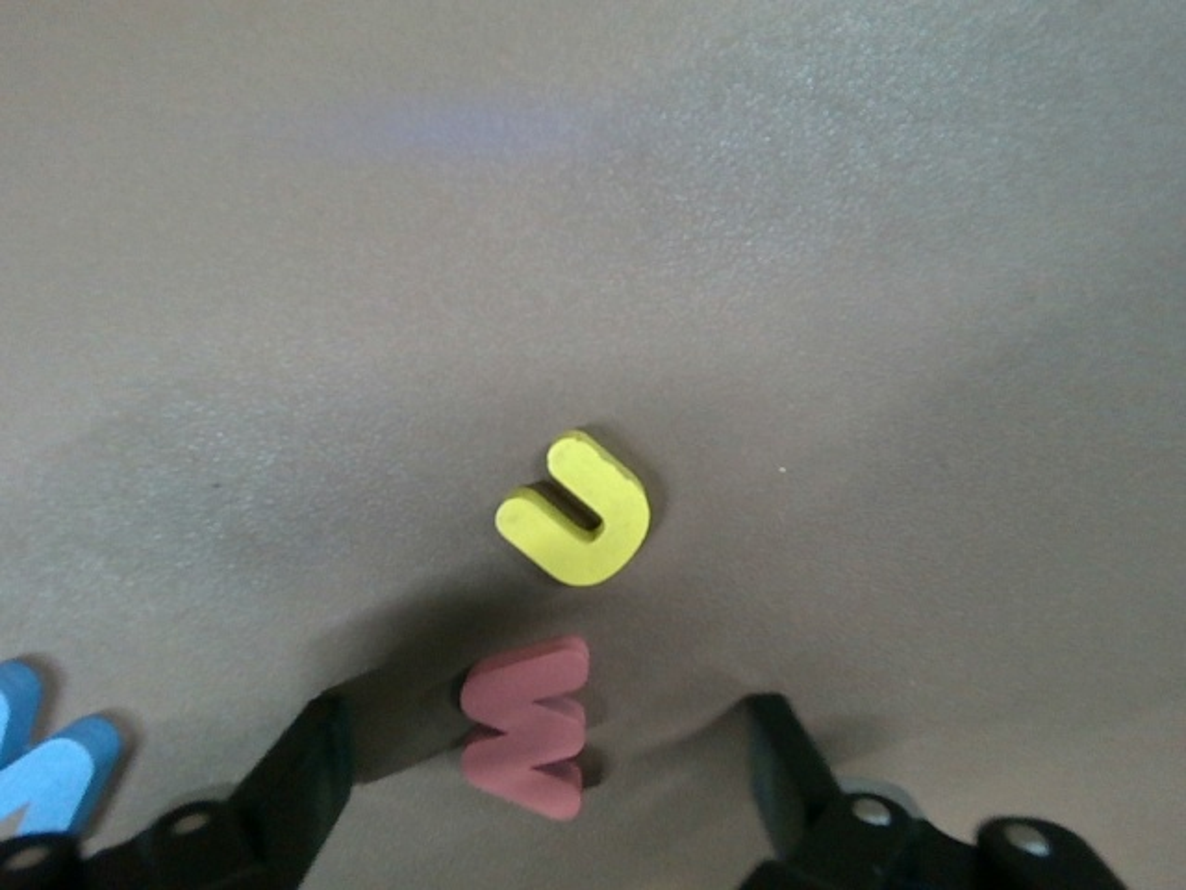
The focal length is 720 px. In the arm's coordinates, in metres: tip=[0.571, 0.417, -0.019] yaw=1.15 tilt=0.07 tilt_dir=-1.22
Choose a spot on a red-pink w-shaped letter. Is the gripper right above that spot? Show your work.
Red-pink w-shaped letter: at (529, 729)
Spot straight below the gripper: (550, 709)
Error right in the picture ≈ -0.001 m
Error up in the picture ≈ 0.008 m, after correcting for the viewing angle (in raw pixels, the point is below the landing spot)
Picture right, in the arm's axes = (cos(yaw), sin(yaw)) = (cos(1.15), sin(1.15)) = (0.408, 0.913)
Picture up, in the arm's axes = (-sin(yaw), cos(yaw)) = (-0.913, 0.408)
Move = error right · picture right + error up · picture up = -0.001 · (0.408, 0.913) + 0.008 · (-0.913, 0.408) = (-0.008, 0.002) m
Target = tip + move = (0.571, 0.417) + (-0.008, 0.002) = (0.563, 0.419) m
Distance to move = √((-0.008)² + 0.002²) = 0.008 m
Lined up (within 0.02 m)? 0.008 < 0.02, so yes
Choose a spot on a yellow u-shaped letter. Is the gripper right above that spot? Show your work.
Yellow u-shaped letter: at (619, 525)
Spot straight below the gripper: (550, 709)
Error right in the picture ≈ 0.017 m
Error up in the picture ≈ 0.050 m
Picture right, in the arm's axes = (cos(yaw), sin(yaw)) = (cos(1.15), sin(1.15)) = (0.408, 0.913)
Picture up, in the arm's axes = (-sin(yaw), cos(yaw)) = (-0.913, 0.408)
Move = error right · picture right + error up · picture up = 0.017 · (0.408, 0.913) + 0.050 · (-0.913, 0.408) = (-0.039, 0.036) m
Target = tip + move = (0.571, 0.417) + (-0.039, 0.036) = (0.532, 0.453) m
Distance to move = √((-0.039)² + 0.036²) = 0.053 m
Lined up (within 0.02 m)? 0.053 ≥ 0.02, so no
